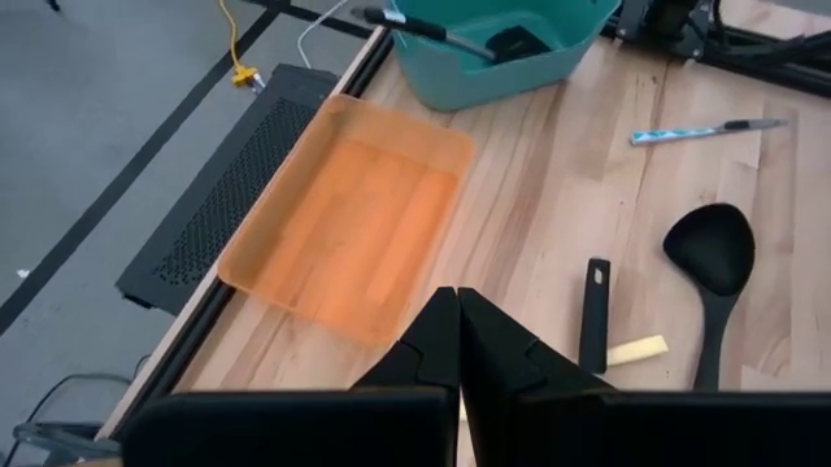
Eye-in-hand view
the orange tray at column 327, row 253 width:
20 cm
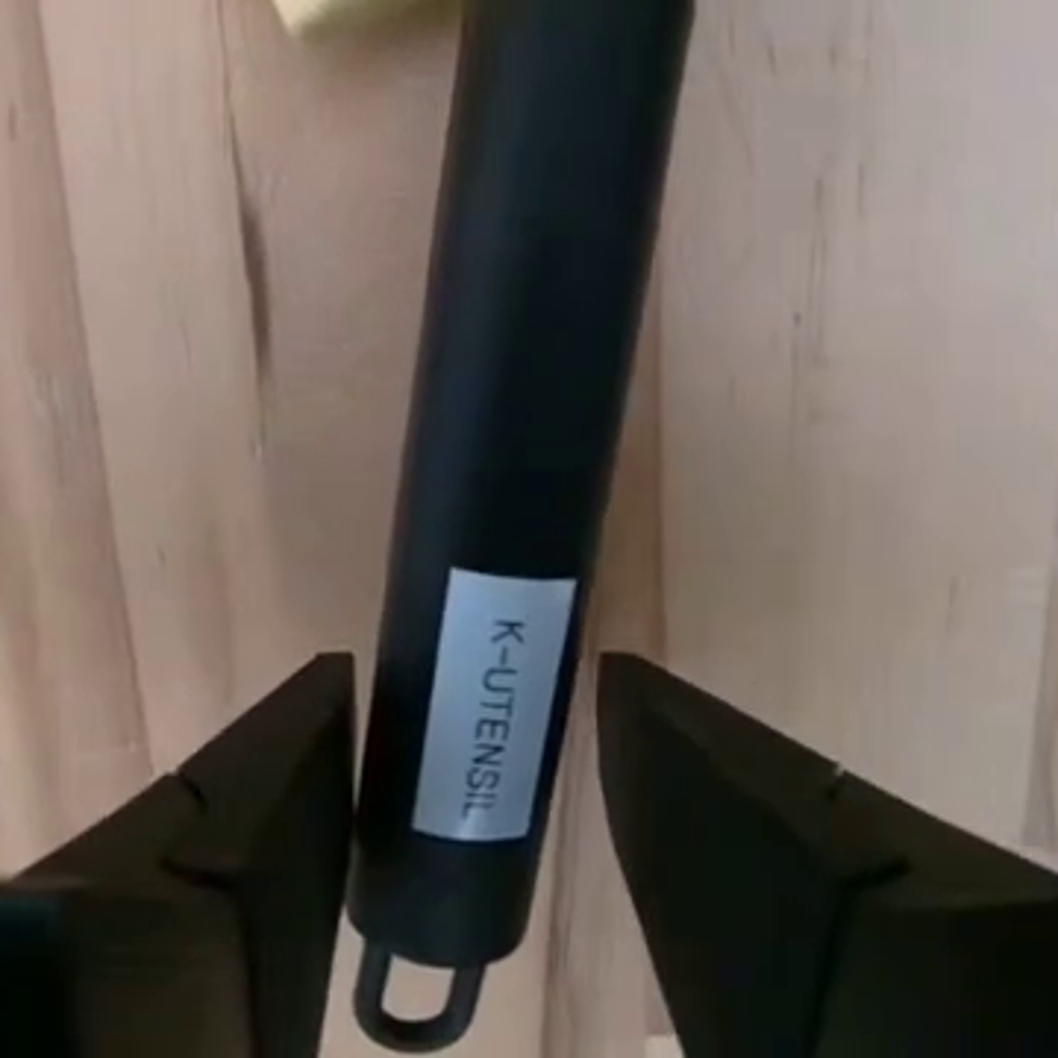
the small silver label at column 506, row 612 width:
1 cm
